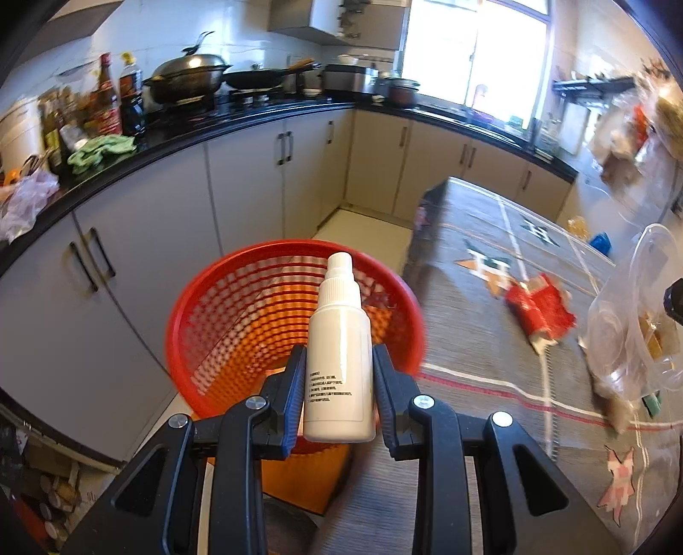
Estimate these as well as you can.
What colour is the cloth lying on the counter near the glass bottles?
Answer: Light green
For this image, is the camera closer to the black counter at 239,115 or not, when compared with the white spray bottle at 339,341?
Answer: no
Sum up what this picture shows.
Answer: Your gripper holds a white bottle in front of a red basket in a kitchen, beside a table with a patterned cover.
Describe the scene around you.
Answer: You are in a kitchen with pale cabinets and a dark countertop that holds bottles, pans and appliances, with a bright window at the back. Your gripper is holding a white bottle in front of a red plastic basket. To the right is a table with a patterned grey cover, with a crumpled red packet and a clear plastic container on that side.
